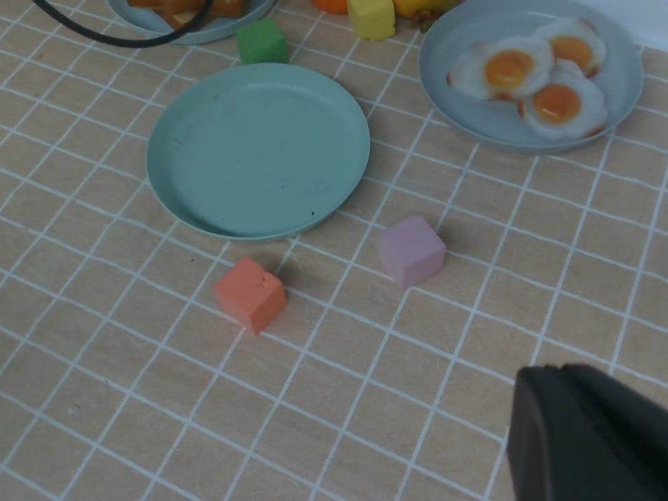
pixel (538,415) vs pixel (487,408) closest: pixel (538,415)
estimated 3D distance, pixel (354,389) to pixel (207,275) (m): 0.145
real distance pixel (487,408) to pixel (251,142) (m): 0.291
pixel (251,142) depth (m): 0.547
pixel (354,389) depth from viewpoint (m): 0.432
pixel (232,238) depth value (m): 0.479
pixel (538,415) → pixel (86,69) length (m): 0.617
